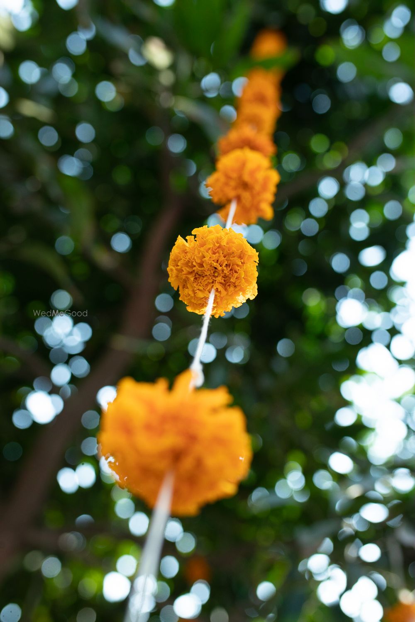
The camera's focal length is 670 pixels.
<question>How far is the marigold garland near 216,283 from me, looking through this camera (cm)?</question>
<answer>Around 33.5 cm</answer>
<question>Please estimate how far the orange marigold flower near 176,441 lies from the marigold garland near 216,283. Report lengths in cm.</question>
<answer>Around 8.4 cm</answer>
<question>What's the distance between the spot at pixel 211,474 and the spot at pixel 197,466 (cm)?</question>
<answer>Around 0.8 cm</answer>
